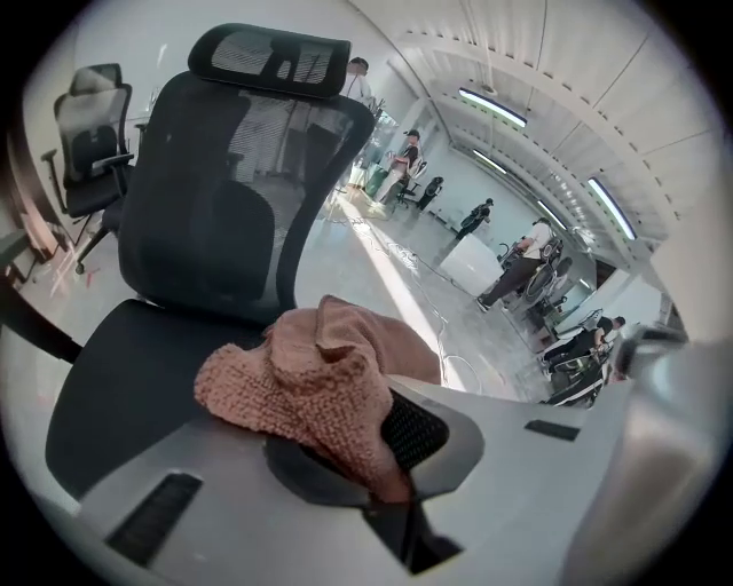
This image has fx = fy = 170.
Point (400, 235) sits 2.64 m from the camera.
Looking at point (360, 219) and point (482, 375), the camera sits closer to point (482, 375).
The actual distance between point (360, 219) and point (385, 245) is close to 0.62 m.
